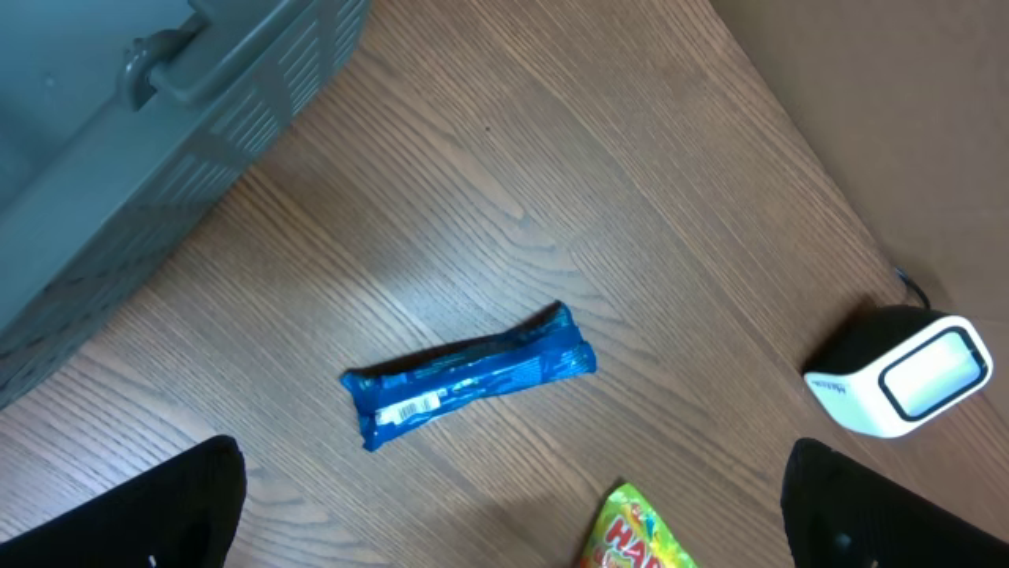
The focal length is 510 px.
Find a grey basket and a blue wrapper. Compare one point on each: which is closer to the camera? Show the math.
Grey basket: at (111, 188), depth ≈ 16.2 cm
Blue wrapper: at (541, 354), depth ≈ 40.2 cm
Comparison: 16.2 < 40.2
Answer: grey basket
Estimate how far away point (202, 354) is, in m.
0.37
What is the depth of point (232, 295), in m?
0.37
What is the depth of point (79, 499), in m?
0.35
